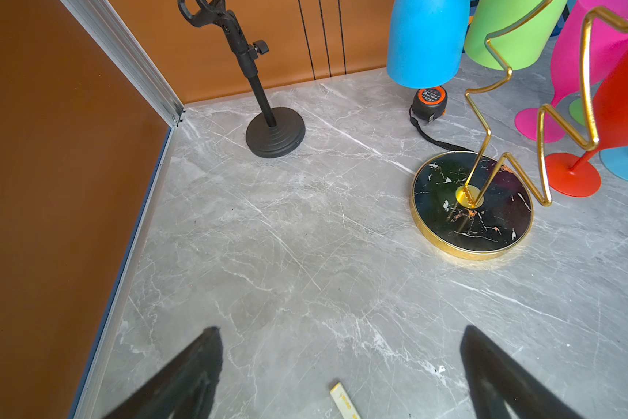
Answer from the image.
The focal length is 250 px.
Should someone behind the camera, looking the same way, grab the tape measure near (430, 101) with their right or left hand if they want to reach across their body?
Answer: left
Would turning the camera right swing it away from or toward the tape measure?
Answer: toward
